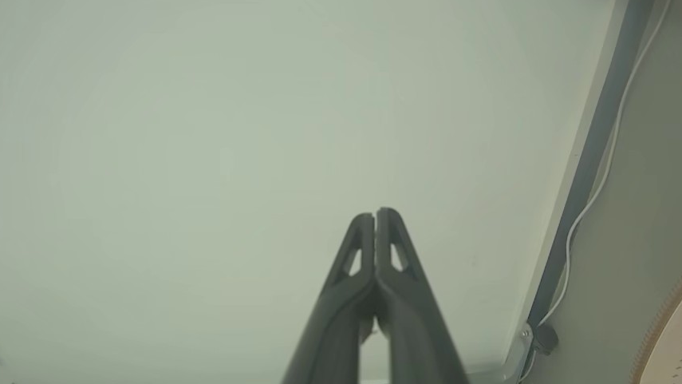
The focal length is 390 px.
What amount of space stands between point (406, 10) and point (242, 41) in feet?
0.841

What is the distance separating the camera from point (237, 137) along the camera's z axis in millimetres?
689

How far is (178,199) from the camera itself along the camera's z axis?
2.453 feet

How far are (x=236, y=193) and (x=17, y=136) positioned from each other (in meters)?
0.365

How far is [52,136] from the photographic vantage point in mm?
686

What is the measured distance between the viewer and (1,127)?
677 millimetres

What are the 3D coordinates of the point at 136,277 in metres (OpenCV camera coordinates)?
(-0.417, 0.175, 0.835)

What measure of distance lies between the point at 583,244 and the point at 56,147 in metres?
1.002

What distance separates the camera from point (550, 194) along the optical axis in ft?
2.492

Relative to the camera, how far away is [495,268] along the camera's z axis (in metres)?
0.845

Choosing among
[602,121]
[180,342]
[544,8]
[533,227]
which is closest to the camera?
[544,8]

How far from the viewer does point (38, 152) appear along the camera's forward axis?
0.699 metres

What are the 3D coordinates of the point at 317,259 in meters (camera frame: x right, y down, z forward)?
(-0.049, 0.138, 0.816)

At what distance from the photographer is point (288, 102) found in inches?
25.93

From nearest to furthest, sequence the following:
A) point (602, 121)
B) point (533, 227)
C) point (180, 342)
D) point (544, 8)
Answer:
point (544, 8) → point (602, 121) → point (533, 227) → point (180, 342)

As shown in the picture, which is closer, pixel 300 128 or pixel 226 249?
pixel 300 128

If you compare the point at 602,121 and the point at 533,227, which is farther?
the point at 533,227

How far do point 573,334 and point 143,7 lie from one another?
3.292ft

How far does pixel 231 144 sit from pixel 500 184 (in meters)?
0.507

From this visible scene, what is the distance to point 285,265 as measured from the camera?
82.3 centimetres

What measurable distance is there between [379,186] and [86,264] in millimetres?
605

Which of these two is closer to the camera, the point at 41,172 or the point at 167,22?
the point at 167,22

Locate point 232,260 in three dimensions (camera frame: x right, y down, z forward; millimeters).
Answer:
(-220, 139, 818)
